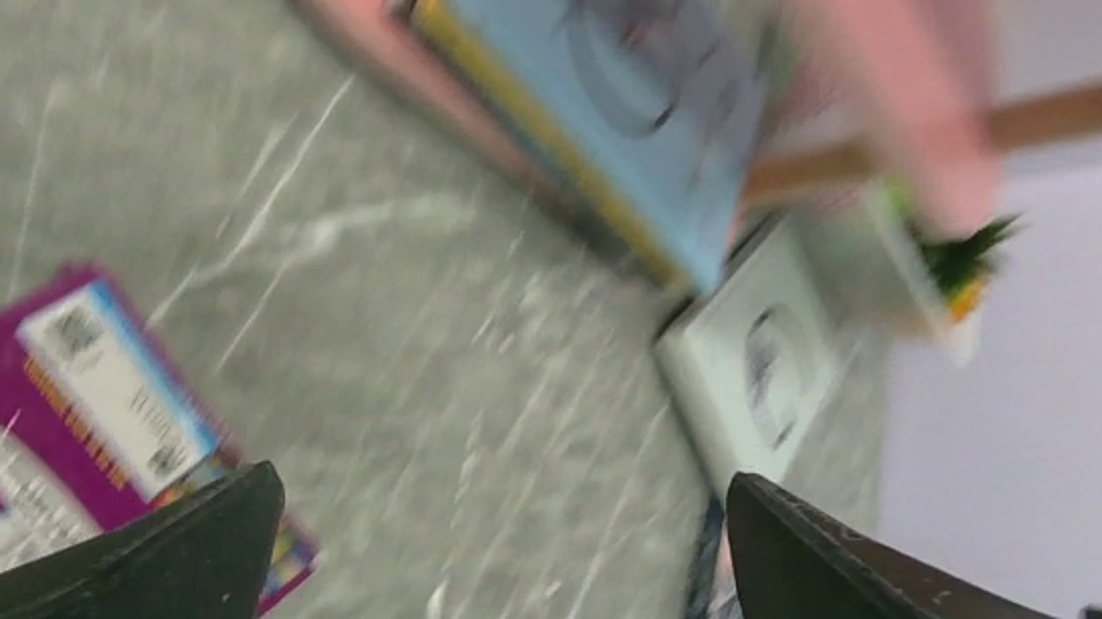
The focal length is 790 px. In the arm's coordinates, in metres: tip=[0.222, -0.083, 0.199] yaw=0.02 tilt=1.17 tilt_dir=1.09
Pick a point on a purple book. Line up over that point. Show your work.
Purple book: at (45, 425)
Spot straight below the gripper: (136, 459)
Gap right in the picture ≈ -0.027 m
Gap up in the picture ≈ 0.011 m
Picture right, in the arm's axes = (cos(yaw), sin(yaw)) = (cos(0.02), sin(0.02)) = (1.000, 0.020)
Picture up, in the arm's axes = (-sin(yaw), cos(yaw)) = (-0.020, 1.000)
Move = gap right * picture right + gap up * picture up = -0.027 * (1.000, 0.020) + 0.011 * (-0.020, 1.000) = (-0.027, 0.010) m
New position = tip + move = (0.222, -0.083) + (-0.027, 0.010) = (0.195, -0.073) m
Length of the move = sqrt((-0.027)^2 + 0.010^2) = 0.029 m
Lined up to begin with (within 0.02 m)? 0.029 >= 0.02, so no
